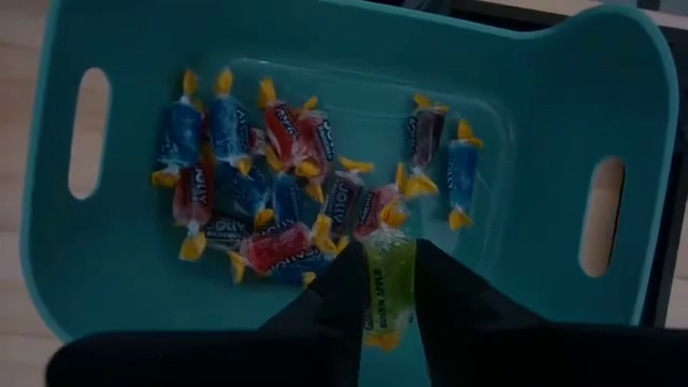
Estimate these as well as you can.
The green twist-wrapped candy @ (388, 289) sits 16 mm from the gripper's fingertips.
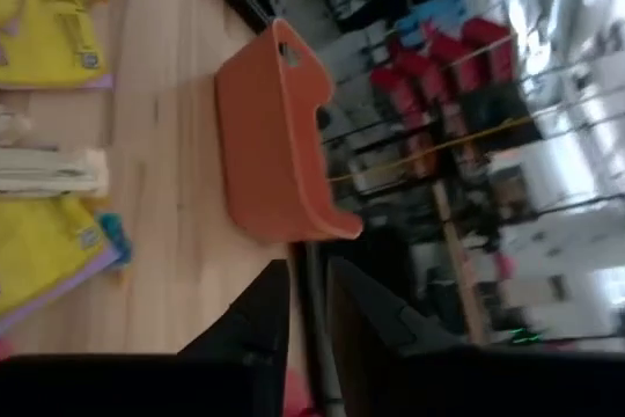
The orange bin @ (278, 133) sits 215 mm from the gripper's fingertips.
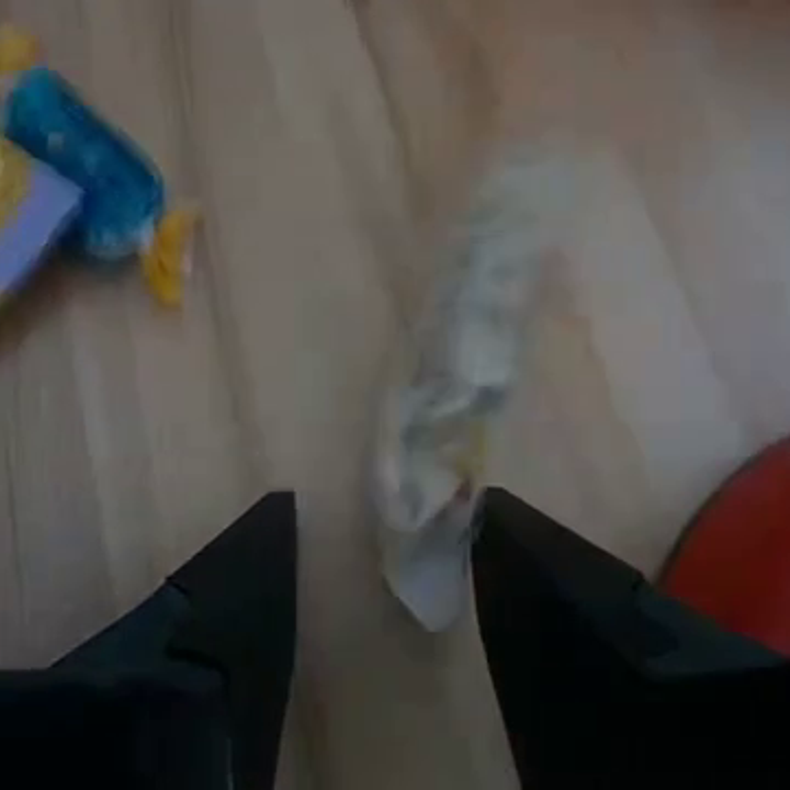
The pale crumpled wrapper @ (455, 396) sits 26 mm from the gripper's fingertips.
